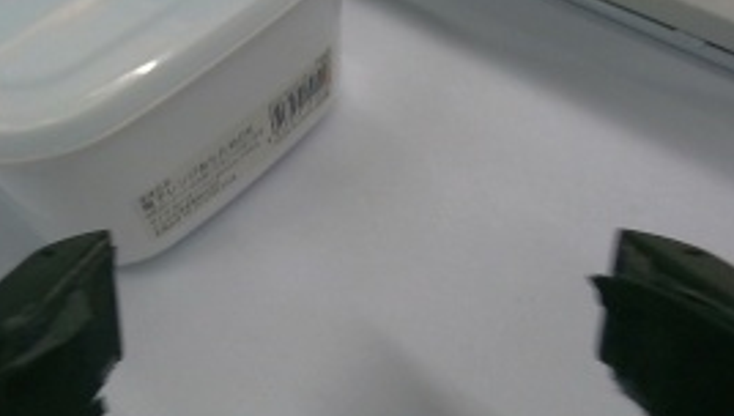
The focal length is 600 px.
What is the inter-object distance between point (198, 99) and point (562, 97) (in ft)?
0.40

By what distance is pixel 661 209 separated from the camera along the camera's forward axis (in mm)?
176

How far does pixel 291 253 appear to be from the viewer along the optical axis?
0.17 m

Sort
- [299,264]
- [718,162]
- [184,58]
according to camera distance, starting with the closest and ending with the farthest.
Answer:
[184,58] → [299,264] → [718,162]

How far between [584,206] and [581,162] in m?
0.02

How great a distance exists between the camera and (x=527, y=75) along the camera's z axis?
0.675ft

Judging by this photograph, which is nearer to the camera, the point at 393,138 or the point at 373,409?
the point at 373,409

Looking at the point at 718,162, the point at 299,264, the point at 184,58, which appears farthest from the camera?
the point at 718,162

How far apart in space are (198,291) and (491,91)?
0.374ft

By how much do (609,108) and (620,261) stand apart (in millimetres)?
121

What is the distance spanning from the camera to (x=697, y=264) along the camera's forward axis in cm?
8.2

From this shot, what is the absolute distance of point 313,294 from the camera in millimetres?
160

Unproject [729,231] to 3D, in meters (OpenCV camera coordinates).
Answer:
(0.099, 0.007, 0.172)

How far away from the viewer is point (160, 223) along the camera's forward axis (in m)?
0.15

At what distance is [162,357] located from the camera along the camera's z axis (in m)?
0.15

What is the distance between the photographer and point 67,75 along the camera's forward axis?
0.12 metres

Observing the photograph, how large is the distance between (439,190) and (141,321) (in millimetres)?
93

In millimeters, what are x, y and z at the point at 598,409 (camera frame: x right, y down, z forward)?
(54, 48, 145)

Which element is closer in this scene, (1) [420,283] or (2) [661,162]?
(1) [420,283]

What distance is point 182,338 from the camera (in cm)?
15.2

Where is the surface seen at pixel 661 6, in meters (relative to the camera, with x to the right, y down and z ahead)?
(0.095, -0.066, 0.206)

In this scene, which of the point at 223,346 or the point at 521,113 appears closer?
the point at 223,346

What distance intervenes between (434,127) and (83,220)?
10.9cm
